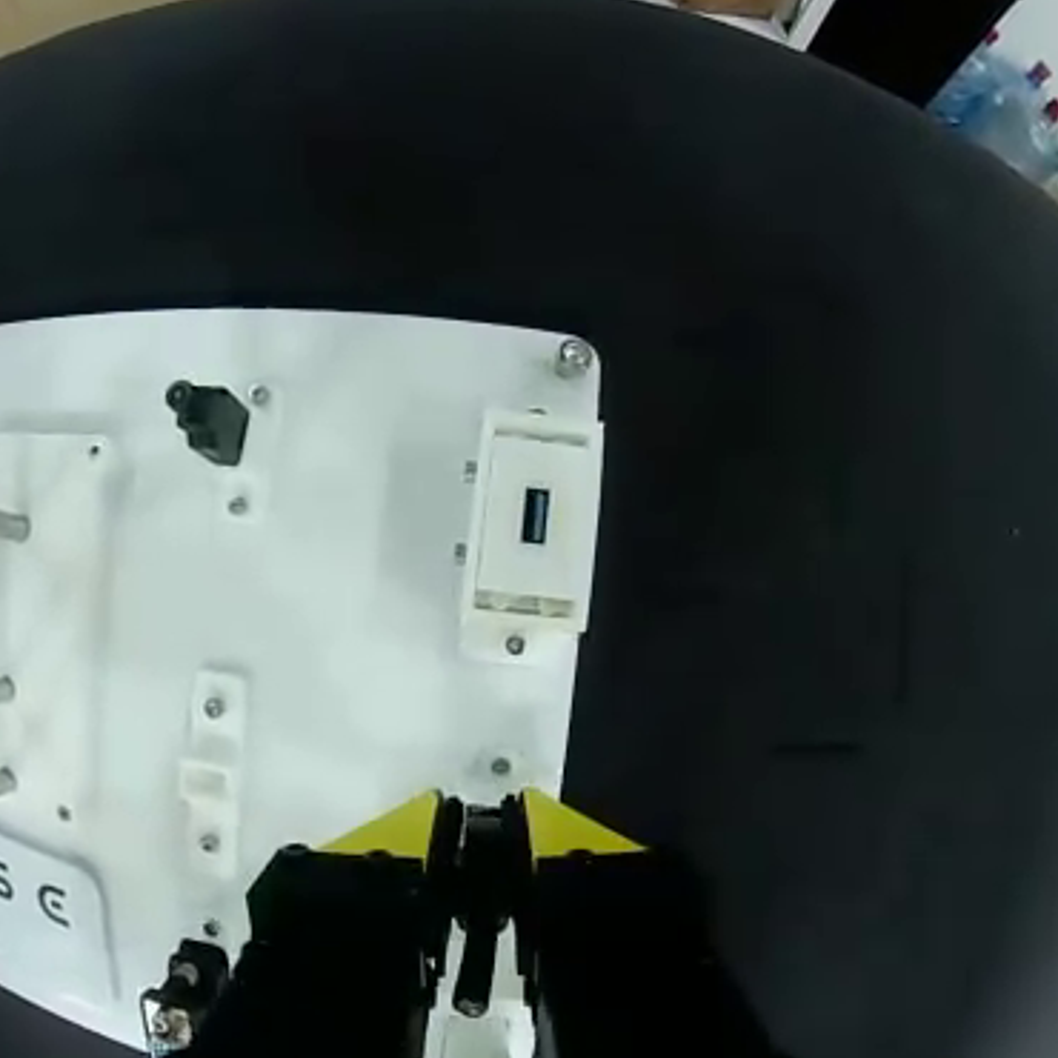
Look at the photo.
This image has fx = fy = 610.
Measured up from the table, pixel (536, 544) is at 3.0 cm.
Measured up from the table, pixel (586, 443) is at 3.0 cm.
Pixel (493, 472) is 2.9 cm above the table.
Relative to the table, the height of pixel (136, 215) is 0.0 cm.
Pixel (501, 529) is 3.0 cm above the table.
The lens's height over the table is 16.5 cm.
